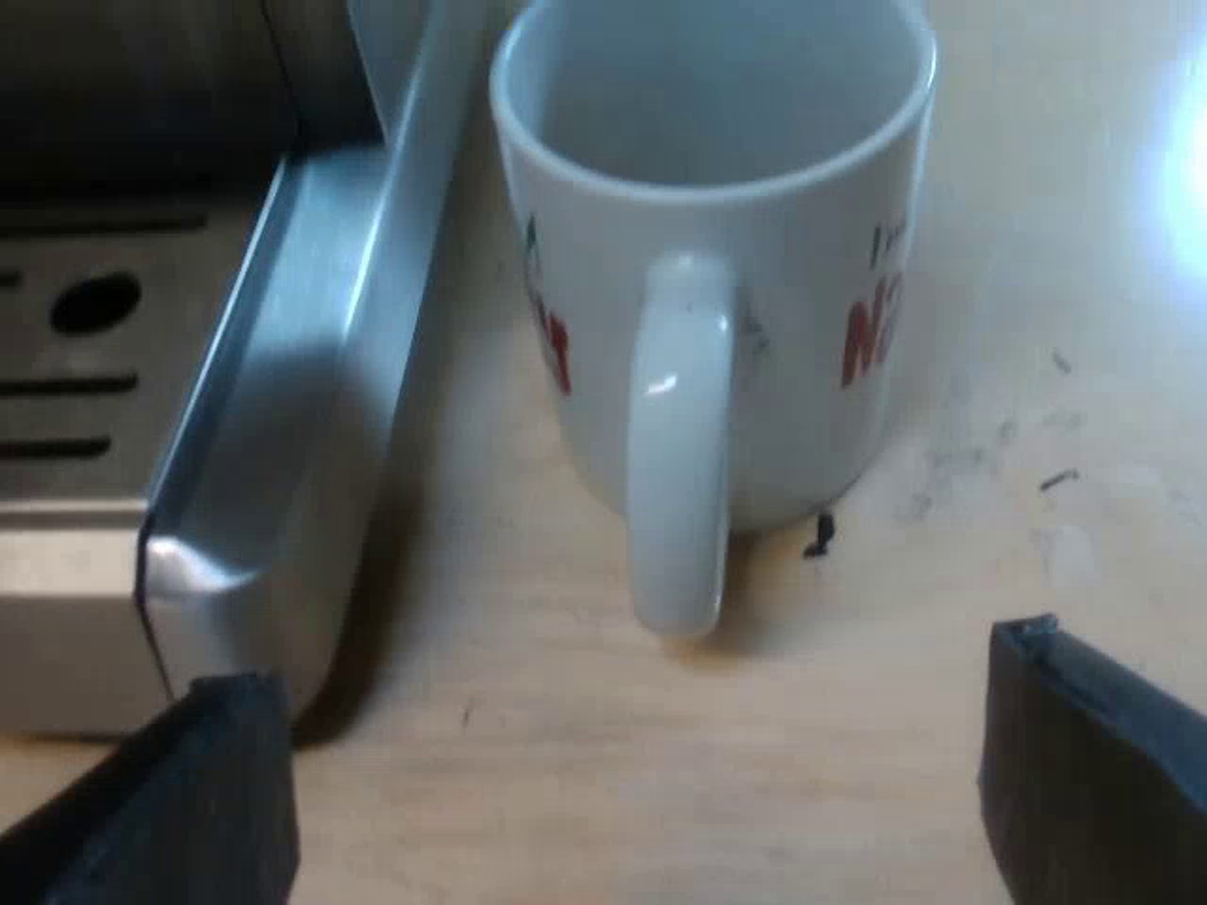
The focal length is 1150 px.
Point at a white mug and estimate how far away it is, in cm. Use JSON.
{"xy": [713, 155], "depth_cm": 26.6}
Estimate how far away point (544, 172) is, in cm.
20.1
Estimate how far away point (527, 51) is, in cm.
23.0
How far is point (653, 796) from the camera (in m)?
0.227
